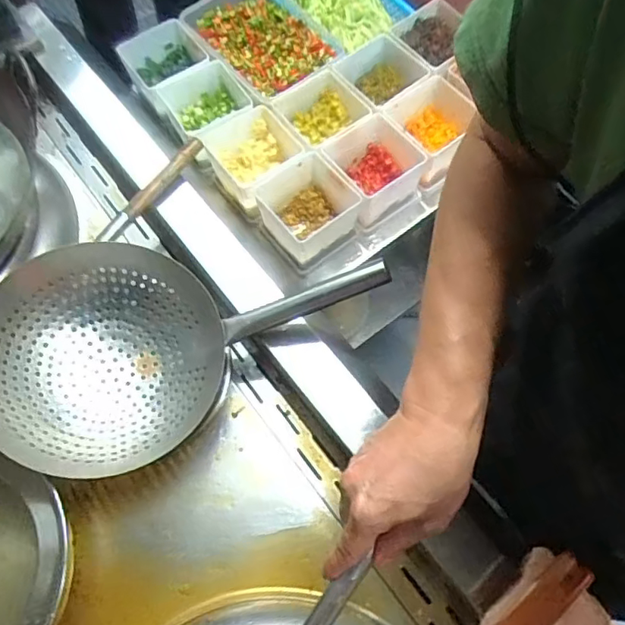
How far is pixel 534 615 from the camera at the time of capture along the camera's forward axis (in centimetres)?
50.4

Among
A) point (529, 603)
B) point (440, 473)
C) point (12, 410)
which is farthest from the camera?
point (12, 410)

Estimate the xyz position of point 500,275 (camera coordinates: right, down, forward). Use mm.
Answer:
(143, -28, 426)

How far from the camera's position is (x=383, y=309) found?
118.7 centimetres

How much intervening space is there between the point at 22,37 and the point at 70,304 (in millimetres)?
472

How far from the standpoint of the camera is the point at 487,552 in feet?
2.437

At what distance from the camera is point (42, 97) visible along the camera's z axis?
0.853 metres

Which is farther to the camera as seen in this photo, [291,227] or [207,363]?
[291,227]

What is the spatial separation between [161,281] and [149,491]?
0.269m

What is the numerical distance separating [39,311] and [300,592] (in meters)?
0.471

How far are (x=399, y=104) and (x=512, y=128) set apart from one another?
509mm

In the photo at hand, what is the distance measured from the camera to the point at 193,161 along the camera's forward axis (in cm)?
82.1

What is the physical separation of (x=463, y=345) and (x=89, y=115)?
879 millimetres

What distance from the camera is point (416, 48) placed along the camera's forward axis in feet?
2.918

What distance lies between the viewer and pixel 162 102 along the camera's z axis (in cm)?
86.8

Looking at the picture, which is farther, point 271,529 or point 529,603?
point 271,529

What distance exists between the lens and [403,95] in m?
0.835

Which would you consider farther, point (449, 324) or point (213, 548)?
point (213, 548)

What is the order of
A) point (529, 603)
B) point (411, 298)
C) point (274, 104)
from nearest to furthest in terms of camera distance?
1. point (529, 603)
2. point (274, 104)
3. point (411, 298)

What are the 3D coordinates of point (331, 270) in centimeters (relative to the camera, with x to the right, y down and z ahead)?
(2.8, -6.4, 85.9)

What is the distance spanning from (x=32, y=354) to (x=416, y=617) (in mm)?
558

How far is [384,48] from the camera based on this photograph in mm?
886

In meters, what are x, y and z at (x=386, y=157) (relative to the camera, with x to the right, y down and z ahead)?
(0.114, -0.239, 0.868)
